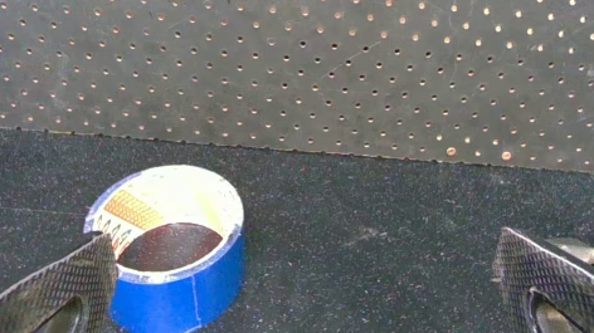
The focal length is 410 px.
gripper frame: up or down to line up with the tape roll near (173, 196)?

Down.

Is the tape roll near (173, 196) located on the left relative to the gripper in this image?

Yes.

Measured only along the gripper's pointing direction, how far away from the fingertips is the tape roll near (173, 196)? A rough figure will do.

15 cm.

